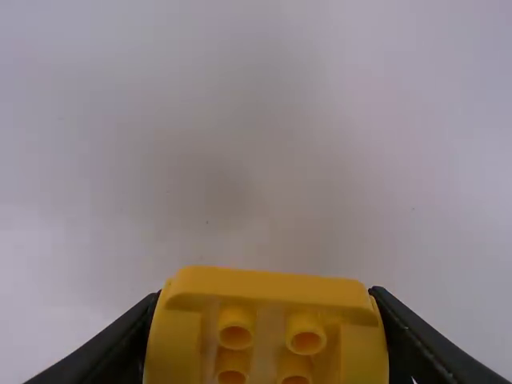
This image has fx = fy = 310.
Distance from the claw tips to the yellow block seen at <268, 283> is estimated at 1.9cm.
